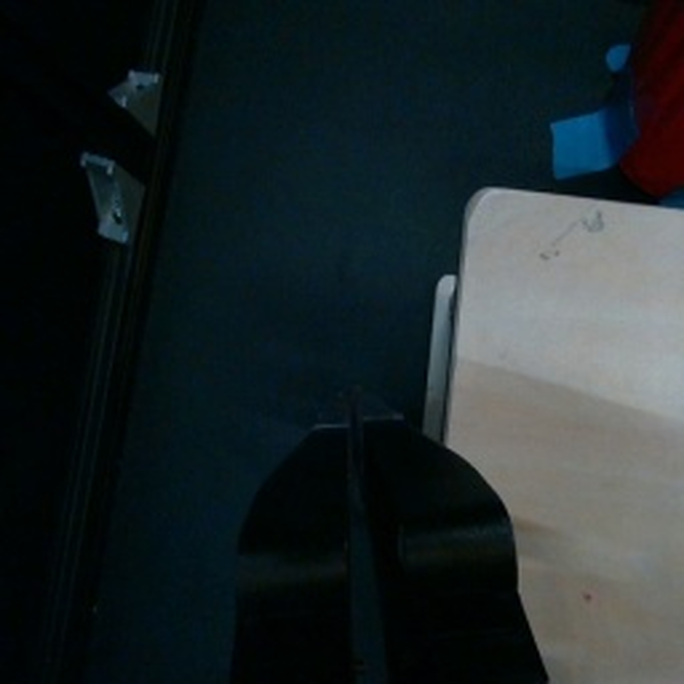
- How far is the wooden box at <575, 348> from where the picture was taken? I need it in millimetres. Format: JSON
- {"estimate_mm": 123}
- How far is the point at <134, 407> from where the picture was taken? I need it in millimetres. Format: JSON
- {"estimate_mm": 280}
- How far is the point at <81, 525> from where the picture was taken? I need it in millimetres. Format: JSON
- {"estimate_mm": 270}
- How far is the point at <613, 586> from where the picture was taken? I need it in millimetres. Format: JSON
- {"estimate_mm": 118}
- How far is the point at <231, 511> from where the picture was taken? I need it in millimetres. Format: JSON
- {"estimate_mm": 265}
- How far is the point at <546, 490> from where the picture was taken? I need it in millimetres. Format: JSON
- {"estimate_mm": 122}
